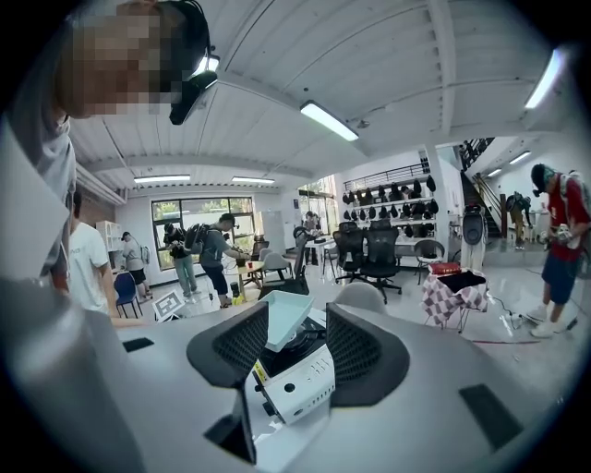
How far do you reckon the point at [185, 139] is from the point at [231, 139]? (in meters) Tell me briefly. Answer: My estimate is 0.82 m.
In terms of depth, which comes first from the camera: the point at [286, 219] or the point at [231, 139]? Tell me briefly. Answer: The closer one is the point at [231, 139].
Find the depth of the point at [185, 139]. (in meters) Tell me briefly. Answer: Depth: 1.73 m.
